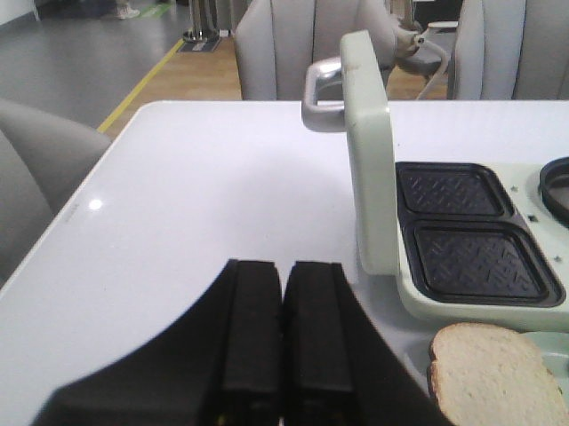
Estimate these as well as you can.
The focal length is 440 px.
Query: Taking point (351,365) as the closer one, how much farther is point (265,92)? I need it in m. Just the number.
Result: 1.4
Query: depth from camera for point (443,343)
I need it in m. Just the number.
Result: 0.4
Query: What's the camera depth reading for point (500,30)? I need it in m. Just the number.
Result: 1.3
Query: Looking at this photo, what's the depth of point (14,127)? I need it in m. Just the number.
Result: 0.7
